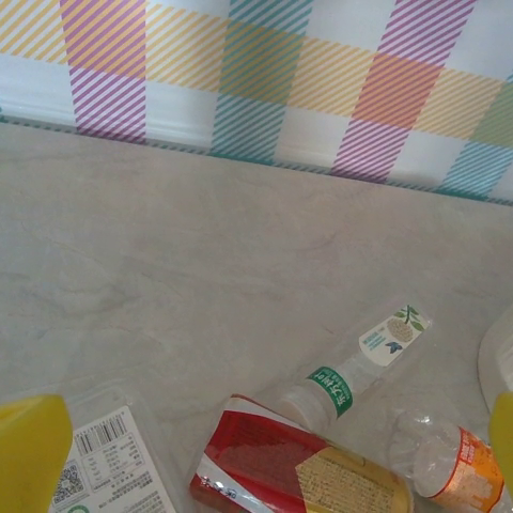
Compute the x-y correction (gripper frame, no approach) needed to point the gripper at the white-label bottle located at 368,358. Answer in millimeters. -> The sideways and vertical offset from the gripper's axis to the white-label bottle located at 368,358 is 74 millimeters to the right and 150 millimeters down.
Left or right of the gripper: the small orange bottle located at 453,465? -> It's right for the small orange bottle located at 453,465.
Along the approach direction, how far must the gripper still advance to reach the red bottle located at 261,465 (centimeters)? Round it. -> Looks like 11 centimeters.
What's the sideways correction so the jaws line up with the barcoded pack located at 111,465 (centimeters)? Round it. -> 10 centimeters to the left, approximately.
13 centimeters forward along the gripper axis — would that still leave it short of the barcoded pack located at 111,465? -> no
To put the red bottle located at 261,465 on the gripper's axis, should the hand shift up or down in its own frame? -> In the gripper's frame, the vertical direction toward the red bottle located at 261,465 is down.
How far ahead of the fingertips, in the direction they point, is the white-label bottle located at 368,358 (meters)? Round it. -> 0.20 meters from the fingertips.
